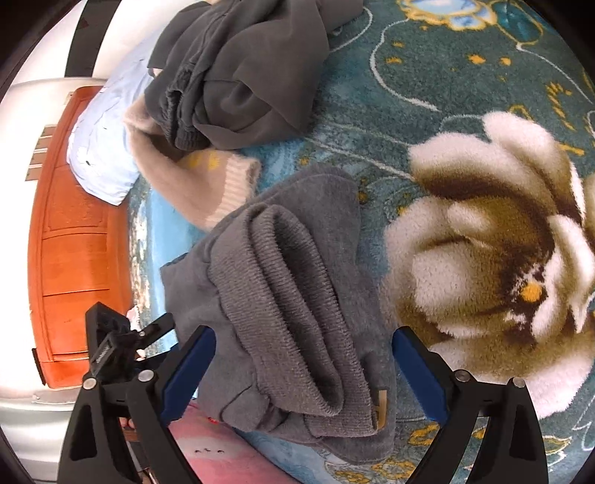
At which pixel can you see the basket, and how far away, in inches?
No basket in view, so I can't say.
Which is closer to where the photo was taken from, the dark grey garment at pixel (238, 75) or the point at (351, 83)?
The point at (351, 83)
Find a beige sweater and give the pixel.
(193, 178)
